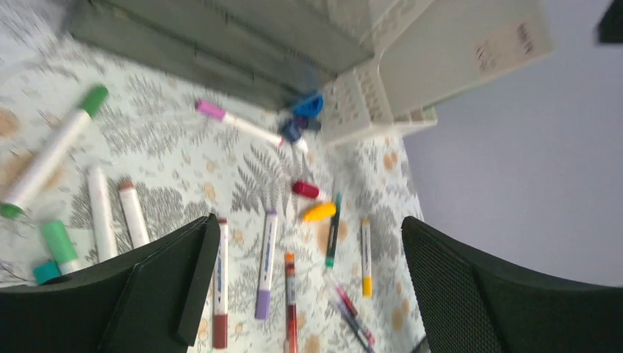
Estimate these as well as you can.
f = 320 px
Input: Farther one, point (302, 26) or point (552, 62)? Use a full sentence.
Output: Of point (302, 26) and point (552, 62), the one sitting further away is point (552, 62).
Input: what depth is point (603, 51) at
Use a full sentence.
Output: The distance from the camera to point (603, 51) comes out to 587 mm.
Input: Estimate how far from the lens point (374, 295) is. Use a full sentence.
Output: The distance between the lens and point (374, 295) is 513 mm.
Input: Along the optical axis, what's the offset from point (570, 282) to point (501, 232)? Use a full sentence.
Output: Along the viewing axis, point (501, 232) lies beyond point (570, 282) by 643 mm.
